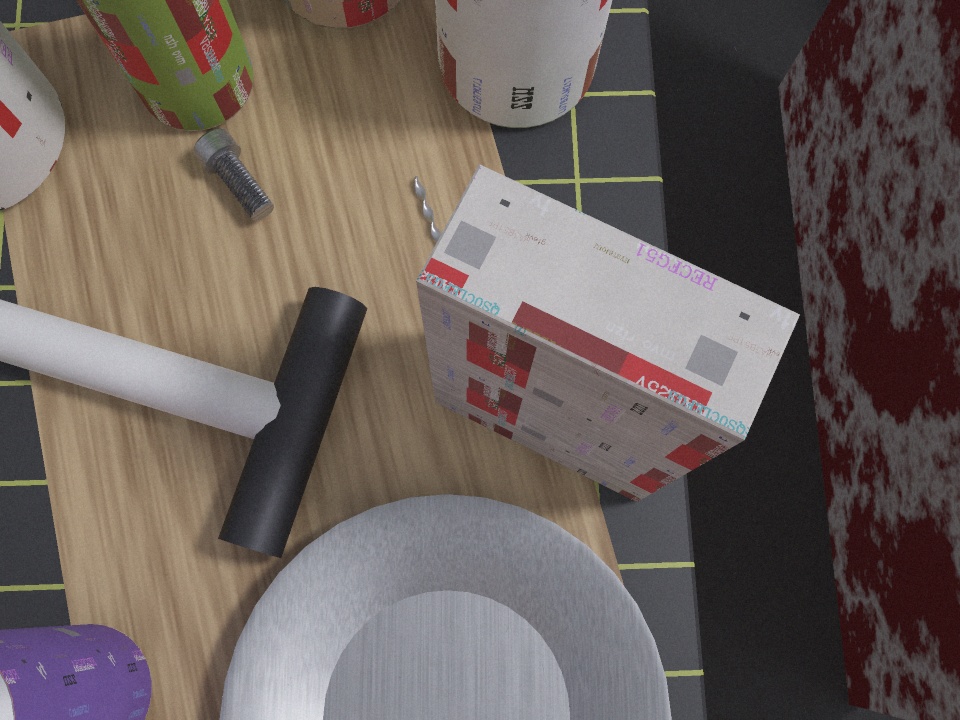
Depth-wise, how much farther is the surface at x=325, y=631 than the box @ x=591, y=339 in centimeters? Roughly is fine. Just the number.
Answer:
14
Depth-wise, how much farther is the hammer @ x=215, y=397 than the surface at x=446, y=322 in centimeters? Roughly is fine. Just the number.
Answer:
11
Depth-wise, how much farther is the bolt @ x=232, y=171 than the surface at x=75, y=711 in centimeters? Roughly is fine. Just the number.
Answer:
12
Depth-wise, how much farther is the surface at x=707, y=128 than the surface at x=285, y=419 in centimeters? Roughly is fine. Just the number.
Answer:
94
